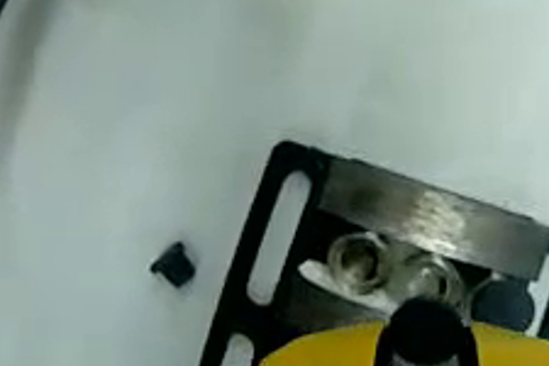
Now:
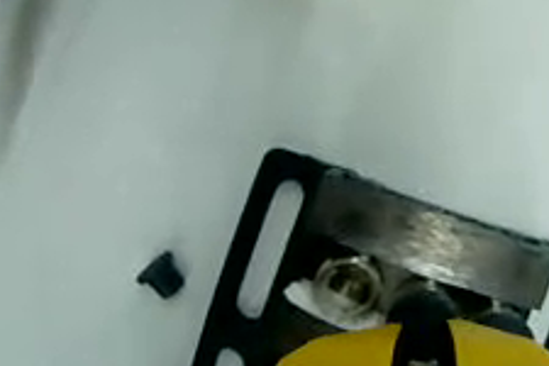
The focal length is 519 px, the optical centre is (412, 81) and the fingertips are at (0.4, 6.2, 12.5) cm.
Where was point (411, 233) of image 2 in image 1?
[416, 211]
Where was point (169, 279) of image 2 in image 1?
[181, 267]
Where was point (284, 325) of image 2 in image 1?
[300, 302]
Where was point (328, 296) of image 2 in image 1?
[339, 272]
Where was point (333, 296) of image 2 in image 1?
[343, 273]
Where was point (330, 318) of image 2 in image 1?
[343, 293]
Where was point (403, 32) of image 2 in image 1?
[399, 32]
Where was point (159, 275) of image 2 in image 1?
[172, 263]
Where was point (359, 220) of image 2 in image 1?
[368, 200]
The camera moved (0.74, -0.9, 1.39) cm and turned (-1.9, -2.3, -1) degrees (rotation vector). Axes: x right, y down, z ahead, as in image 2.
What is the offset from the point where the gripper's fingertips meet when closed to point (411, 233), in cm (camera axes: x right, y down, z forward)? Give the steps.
In image 1: (416, 211)
Lens distortion: small
Without the rotation = (416, 211) rotated by (1.9, 2.3, 1) degrees = (435, 193)
Shift in y = 193 − 233 = -40 px
Pixels from centre = 193 − 81 = 112 px
Depth = (focal length × move down − pixels from centre × move ahead) ÷ shift = (519 × (-0.9) − 112 × 1.39) ÷ (-40) = (-467.1 − 155.68) ÷ (-40) = -622.78 ÷ (-40) = 15.6 cm
Right of the camera = (x − centre x) × depth ÷ focal length = (411 − 412) × 15.6 ÷ 519 = 0.0 cm
Down from the camera = (y − centre y) × depth ÷ focal length = (233 − 81) × 15.6 ÷ 519 = 4.6 cm
From the fingertips = (right, down, depth) − fingertips = (0.0, 4.6, 15.6) − (0.4, 6.2, 12.5) = (-0.4, -1.6, 3.1) cm
Between the fingers? no
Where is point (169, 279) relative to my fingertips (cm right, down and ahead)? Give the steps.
In image 1: (181, 267)
Lens distortion: too large to triangulate
Estimated depth ≈ 17.6 cm
Right of the camera ≈ -9.5 cm
Down from the camera ≈ 7.7 cm
From the fingertips = (right, down, depth) − fingertips = (-9.5, 7.7, 17.6) − (0.4, 6.2, 12.5) = (-9.9, 1.5, 5.1) cm
Between the fingers? no
